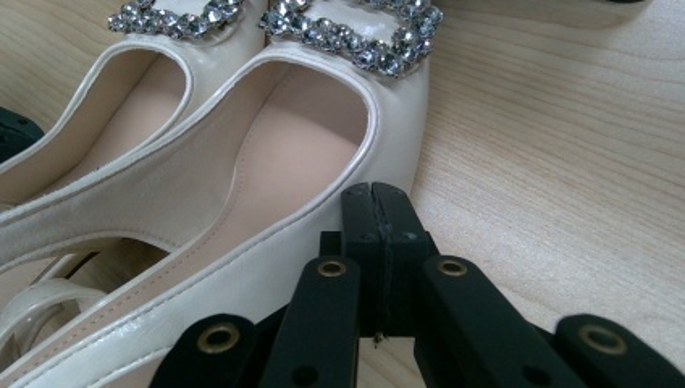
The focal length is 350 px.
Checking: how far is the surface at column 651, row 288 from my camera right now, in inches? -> 4.2 inches
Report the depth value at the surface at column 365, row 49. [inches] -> 4.2 inches
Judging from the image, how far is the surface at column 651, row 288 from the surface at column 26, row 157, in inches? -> 8.7 inches
